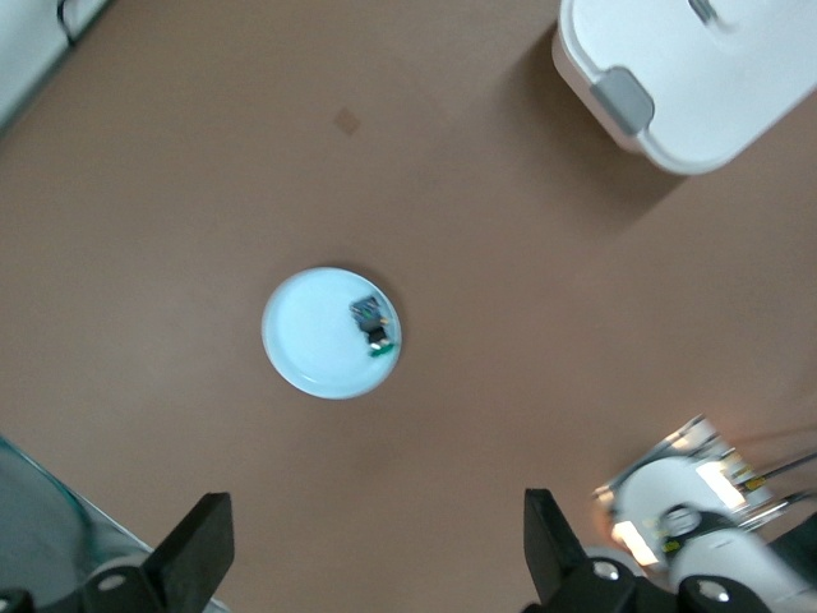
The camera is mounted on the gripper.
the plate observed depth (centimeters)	68.9
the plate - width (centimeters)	19.0
